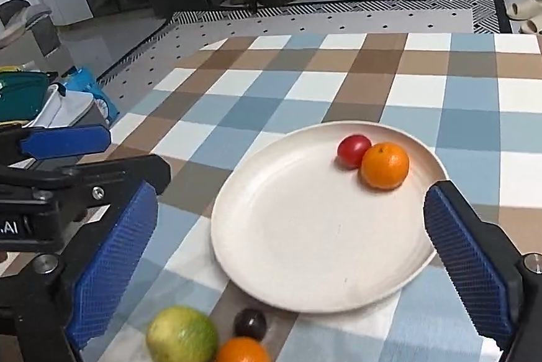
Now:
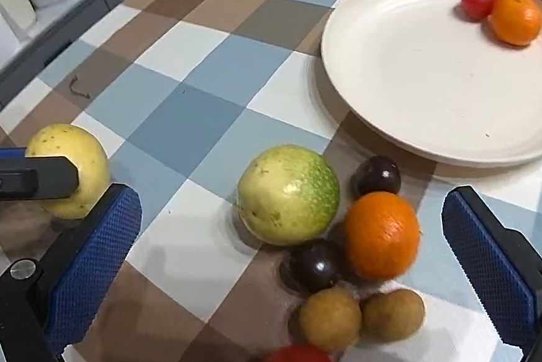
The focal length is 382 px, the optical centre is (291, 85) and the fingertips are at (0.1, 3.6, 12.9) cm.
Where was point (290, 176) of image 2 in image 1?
[173, 330]
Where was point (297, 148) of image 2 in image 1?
[181, 308]
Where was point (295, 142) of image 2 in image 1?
[187, 300]
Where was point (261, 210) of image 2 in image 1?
[157, 352]
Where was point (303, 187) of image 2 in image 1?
[182, 337]
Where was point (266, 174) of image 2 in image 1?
[158, 329]
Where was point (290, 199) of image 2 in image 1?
[175, 345]
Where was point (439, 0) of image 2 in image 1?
[318, 155]
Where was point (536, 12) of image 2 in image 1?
[402, 156]
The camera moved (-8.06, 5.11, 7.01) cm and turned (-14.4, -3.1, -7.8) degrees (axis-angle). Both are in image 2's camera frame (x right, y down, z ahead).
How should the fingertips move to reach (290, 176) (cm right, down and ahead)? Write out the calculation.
In image 1: (173, 330)
Lens distortion: too large to triangulate
Estimated depth ≈ 16.3 cm
Right of the camera = (x - centre x) * depth / focal length = (290 - 291) * 16.3 / 382 = 0.0 cm
Down from the camera = (y - centre y) * depth / focal length = (176 - 85) * 16.3 / 382 = 3.9 cm
From the fingertips = (right, down, depth) - fingertips = (0.0, 3.9, 16.3) - (0.1, 3.6, 12.9) = (-0.1, 0.3, 3.4) cm
Would the fingertips close on that exact spot? no
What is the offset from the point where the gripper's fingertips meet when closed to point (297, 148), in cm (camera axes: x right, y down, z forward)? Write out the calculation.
In image 1: (181, 308)
Lens distortion: too large to triangulate
Estimated depth ≈ 18.0 cm
Right of the camera = (x - centre x) * depth / focal length = (297 - 291) * 18.0 / 382 = 0.3 cm
Down from the camera = (y - centre y) * depth / focal length = (148 - 85) * 18.0 / 382 = 3.0 cm
From the fingertips = (right, down, depth) - fingertips = (0.3, 3.0, 18.0) - (0.1, 3.6, 12.9) = (0.2, -0.6, 5.1) cm
Would the fingertips close on that exact spot? no
